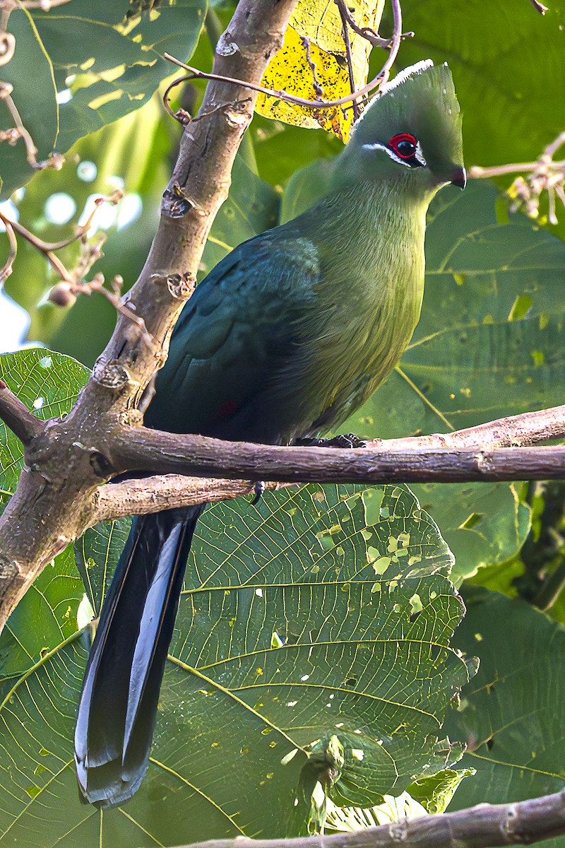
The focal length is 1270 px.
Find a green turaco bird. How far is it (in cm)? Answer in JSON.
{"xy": [272, 377], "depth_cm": 67.0}
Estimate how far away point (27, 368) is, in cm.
68.2
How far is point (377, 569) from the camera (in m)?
0.715
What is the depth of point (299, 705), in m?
0.706
